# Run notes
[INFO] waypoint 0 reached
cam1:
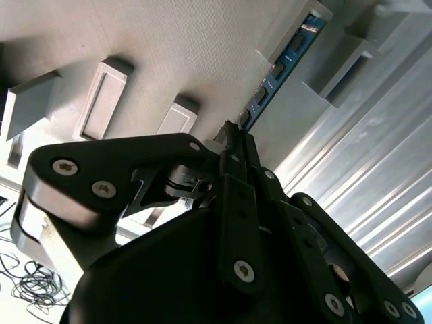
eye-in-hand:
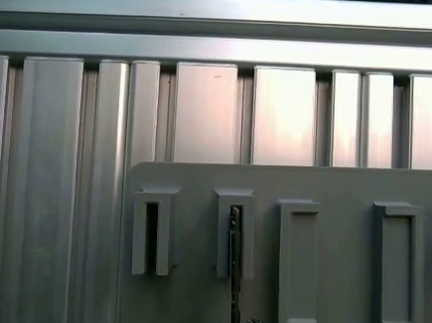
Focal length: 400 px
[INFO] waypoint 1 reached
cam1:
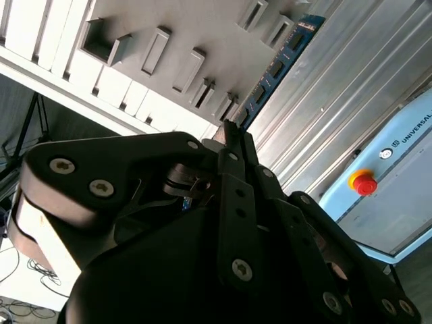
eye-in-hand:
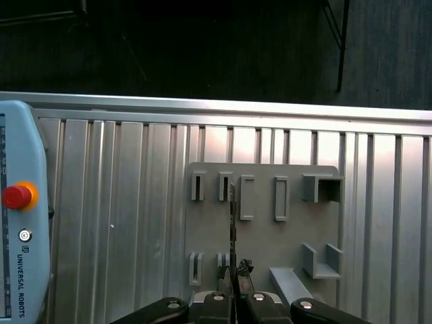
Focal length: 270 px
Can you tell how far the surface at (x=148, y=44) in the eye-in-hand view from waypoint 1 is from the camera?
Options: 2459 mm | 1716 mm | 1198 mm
1198 mm
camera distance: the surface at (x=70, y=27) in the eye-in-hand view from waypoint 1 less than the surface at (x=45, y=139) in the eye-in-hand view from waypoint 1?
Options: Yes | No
No
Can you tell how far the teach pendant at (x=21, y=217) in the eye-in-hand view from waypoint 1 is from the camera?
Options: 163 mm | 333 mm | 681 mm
333 mm
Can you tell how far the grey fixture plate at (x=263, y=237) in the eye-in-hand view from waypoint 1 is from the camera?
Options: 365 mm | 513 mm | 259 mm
365 mm
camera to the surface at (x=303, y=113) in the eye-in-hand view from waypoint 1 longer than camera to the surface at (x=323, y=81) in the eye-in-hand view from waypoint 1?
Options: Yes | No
No
